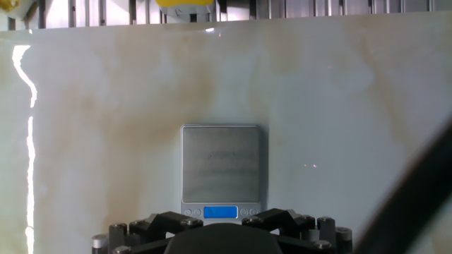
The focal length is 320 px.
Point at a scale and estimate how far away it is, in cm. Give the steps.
Pixel: (223, 152)
Edges: (181, 173), (267, 173)
Apparent span = 267 − 181 = 86 px
True span ≈ 11.4 cm
Distance from the camera = focal length × true span / apparent span = 320 × 11.4 / 86 = 42.4 cm
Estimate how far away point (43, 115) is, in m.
0.422
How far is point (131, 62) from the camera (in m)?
0.425
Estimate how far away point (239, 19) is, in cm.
43.1
